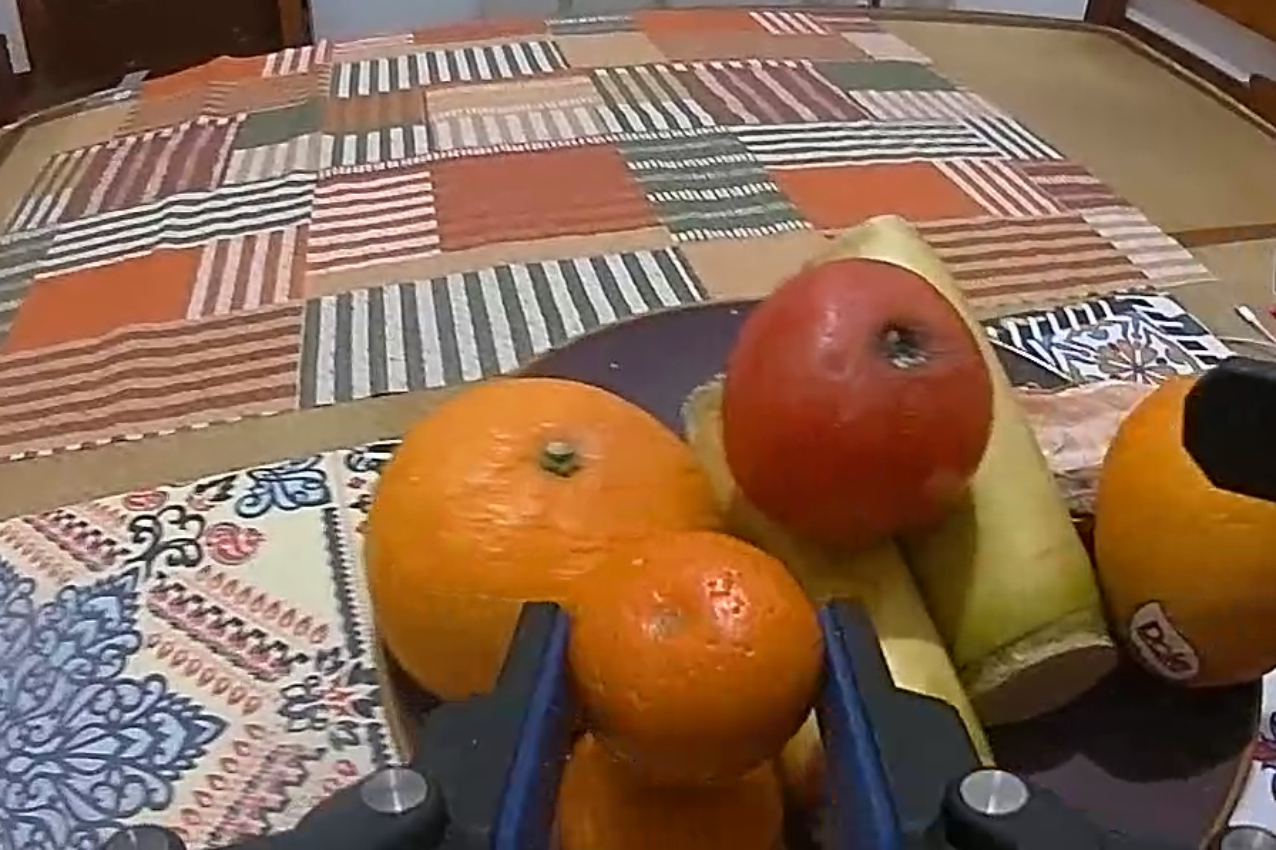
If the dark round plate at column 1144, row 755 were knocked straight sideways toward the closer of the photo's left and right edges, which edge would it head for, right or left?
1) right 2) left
1)
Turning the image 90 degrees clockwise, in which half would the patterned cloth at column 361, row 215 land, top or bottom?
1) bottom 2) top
2)
